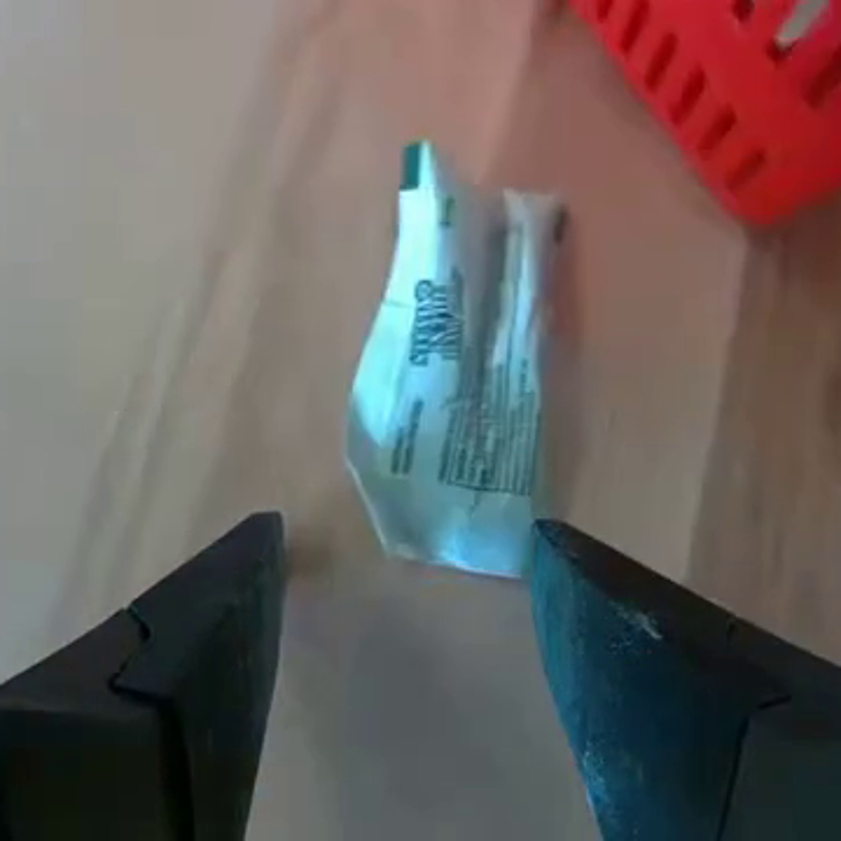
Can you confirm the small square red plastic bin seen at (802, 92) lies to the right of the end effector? Yes
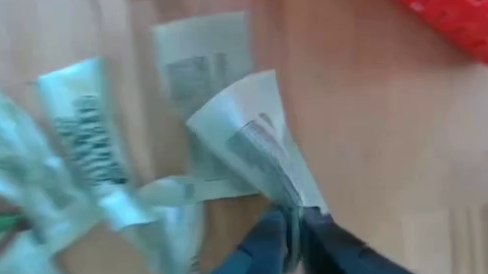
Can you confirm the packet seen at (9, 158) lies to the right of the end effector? No
